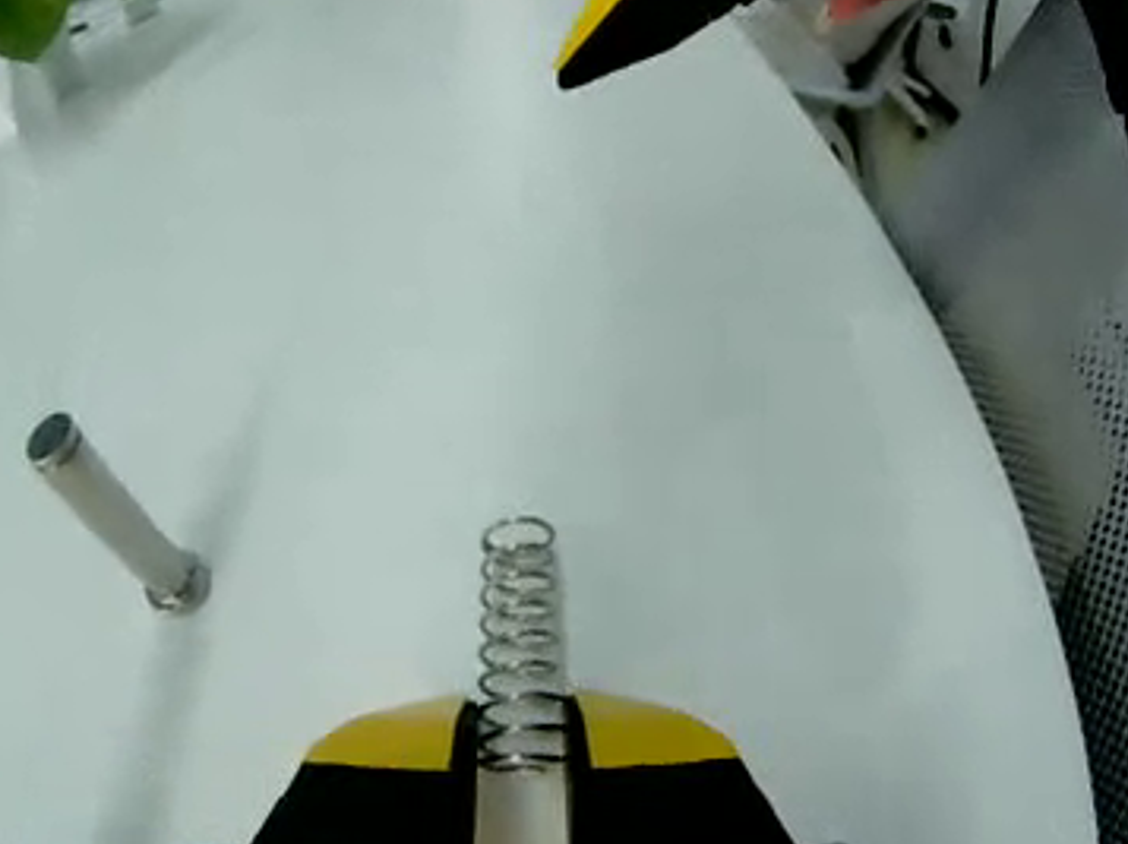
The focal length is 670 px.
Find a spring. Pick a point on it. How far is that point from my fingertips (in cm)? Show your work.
Where the fingertips would meet: at (522, 721), depth ≈ 11.6 cm
Spring: at (522, 681), depth ≈ 12.3 cm
Forward = object depth - fingertip depth = 12.3 - 11.6 = 0.7 cm
Right of the fingertips ≈ 0.0 cm
Down from the fingertips ≈ -0.5 cm
Total distance = √(forward² + right² + down²) = √(0.7² + 0.0² + (-0.5)²) = 0.9 cm
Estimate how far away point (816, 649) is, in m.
0.128
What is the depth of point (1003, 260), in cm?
17.7
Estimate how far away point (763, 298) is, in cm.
20.3
